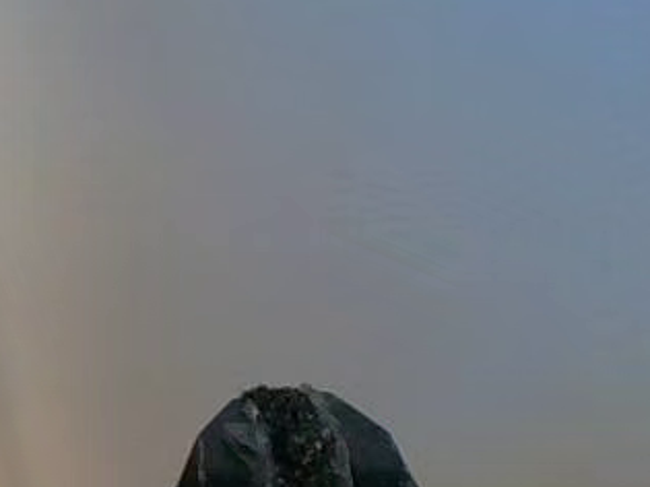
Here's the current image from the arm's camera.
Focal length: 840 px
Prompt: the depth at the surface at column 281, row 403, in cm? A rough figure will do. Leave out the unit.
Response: 10

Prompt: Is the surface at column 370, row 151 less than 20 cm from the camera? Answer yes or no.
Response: no

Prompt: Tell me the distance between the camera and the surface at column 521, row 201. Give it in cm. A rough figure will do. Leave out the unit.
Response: 35

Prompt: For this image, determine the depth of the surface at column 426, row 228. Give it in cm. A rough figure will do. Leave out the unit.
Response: 39

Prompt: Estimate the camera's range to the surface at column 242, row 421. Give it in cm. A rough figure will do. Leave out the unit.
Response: 9

